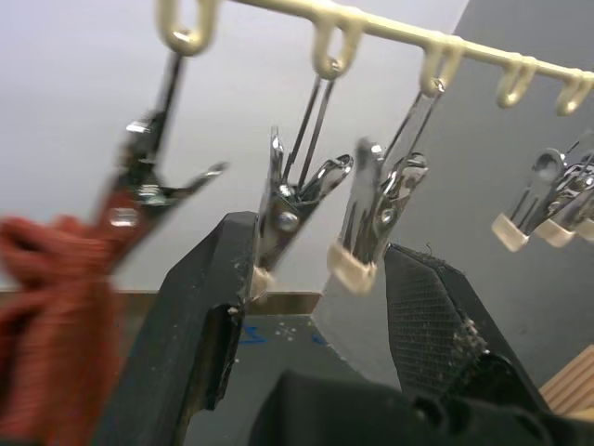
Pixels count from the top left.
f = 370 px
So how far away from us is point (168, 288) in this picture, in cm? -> About 6.7 centimetres.
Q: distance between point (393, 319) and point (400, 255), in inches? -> About 0.7 inches.
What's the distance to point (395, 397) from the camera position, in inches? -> About 1.8 inches.
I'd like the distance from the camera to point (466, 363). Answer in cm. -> About 6.5 centimetres.
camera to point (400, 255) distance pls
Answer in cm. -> About 9.7 centimetres.
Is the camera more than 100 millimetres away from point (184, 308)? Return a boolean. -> False
